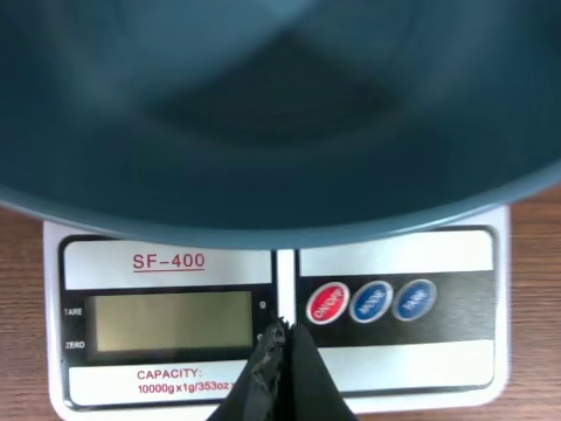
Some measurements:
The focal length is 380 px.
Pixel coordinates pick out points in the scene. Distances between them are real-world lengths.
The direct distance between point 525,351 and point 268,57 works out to 5.7 inches.
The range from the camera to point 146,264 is 4.8 inches.
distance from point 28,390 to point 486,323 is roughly 6.4 inches
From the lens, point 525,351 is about 5.6 inches away.
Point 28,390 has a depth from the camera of 5.4 inches.
